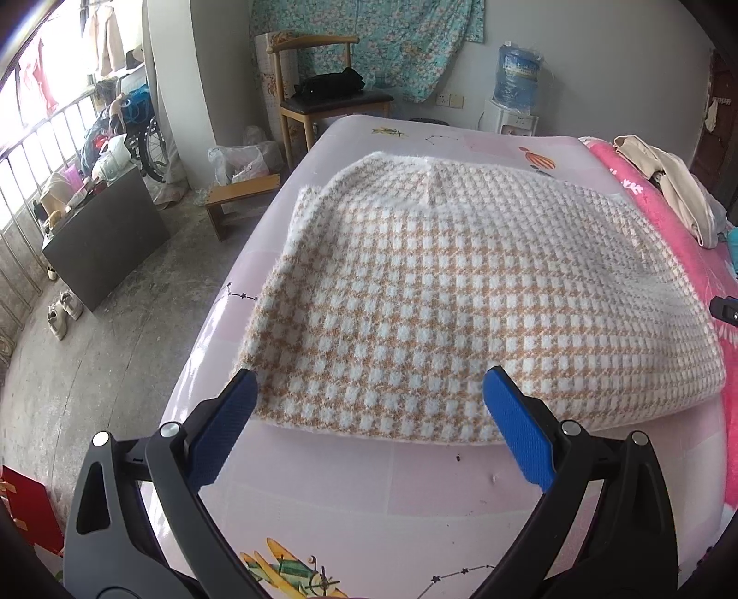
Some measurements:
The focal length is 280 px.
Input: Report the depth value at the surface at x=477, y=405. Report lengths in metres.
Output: 0.145 m
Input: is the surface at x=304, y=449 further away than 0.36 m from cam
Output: nope
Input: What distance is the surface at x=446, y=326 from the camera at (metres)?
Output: 0.169 m
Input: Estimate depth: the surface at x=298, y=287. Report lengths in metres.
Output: 0.184 m
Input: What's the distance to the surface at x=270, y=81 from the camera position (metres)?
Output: 1.124 m
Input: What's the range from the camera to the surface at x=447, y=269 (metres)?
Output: 0.191 m
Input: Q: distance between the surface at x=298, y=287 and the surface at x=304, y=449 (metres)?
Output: 0.106 m
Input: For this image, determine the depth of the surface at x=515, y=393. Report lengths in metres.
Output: 0.085 m
